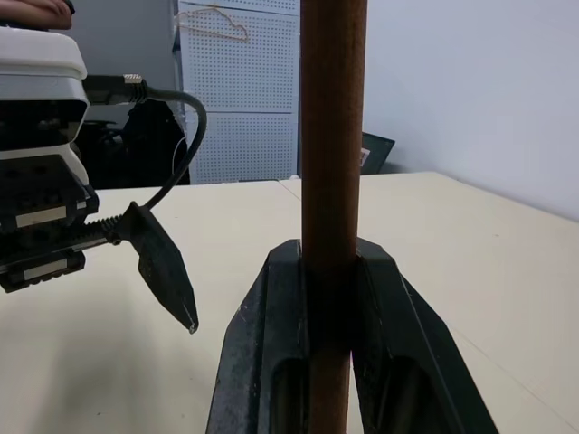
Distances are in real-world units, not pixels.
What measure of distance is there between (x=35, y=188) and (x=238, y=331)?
0.124m

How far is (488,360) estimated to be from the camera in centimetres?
26.4

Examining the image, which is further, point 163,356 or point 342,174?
point 163,356

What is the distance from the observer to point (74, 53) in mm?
129

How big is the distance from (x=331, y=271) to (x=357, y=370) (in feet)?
0.069

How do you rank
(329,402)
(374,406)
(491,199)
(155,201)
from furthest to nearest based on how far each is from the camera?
(491,199) > (155,201) > (329,402) > (374,406)

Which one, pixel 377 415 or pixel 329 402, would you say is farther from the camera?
pixel 329 402

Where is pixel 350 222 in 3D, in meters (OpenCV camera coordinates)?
(0.014, 0.001, 0.075)

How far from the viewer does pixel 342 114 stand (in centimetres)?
6.9

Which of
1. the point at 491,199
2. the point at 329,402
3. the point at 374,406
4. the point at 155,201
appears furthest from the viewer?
the point at 491,199

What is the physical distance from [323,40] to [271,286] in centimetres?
4.8

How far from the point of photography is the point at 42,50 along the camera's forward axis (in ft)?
0.396

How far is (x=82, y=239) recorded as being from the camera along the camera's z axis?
0.171 m

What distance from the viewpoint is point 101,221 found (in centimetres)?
17.7

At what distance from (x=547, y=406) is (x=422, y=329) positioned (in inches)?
9.65

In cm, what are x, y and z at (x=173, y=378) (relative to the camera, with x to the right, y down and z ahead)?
(-7.5, 10.9, 23.8)

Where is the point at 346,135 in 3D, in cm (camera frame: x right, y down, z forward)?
(1.2, -1.6, 7.0)

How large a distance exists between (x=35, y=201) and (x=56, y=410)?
0.147m

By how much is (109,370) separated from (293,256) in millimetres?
225

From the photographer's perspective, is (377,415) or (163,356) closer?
(377,415)

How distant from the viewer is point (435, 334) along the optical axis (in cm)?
6.2

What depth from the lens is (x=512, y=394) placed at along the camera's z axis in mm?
237

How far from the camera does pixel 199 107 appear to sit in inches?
8.14
